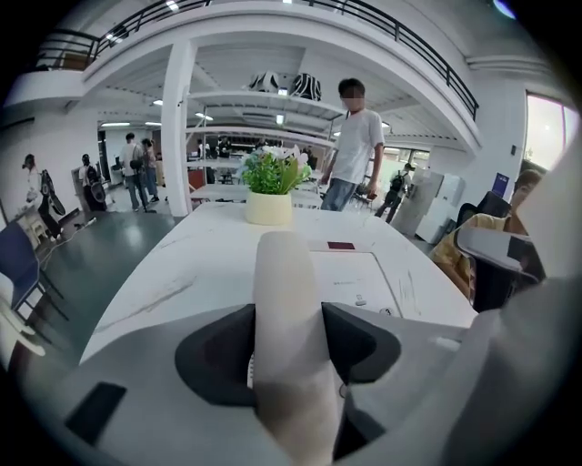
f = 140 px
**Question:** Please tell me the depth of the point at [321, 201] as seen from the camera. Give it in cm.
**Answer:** 197.9 centimeters

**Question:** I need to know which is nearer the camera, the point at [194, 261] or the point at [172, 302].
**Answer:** the point at [172, 302]

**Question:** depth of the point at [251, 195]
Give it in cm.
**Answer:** 30.6 centimeters

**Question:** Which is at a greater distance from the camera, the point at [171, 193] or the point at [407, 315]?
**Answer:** the point at [171, 193]

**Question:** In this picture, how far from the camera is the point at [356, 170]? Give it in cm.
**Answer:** 98.2 centimeters

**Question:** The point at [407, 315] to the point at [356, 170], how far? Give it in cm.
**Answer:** 109.4 centimeters

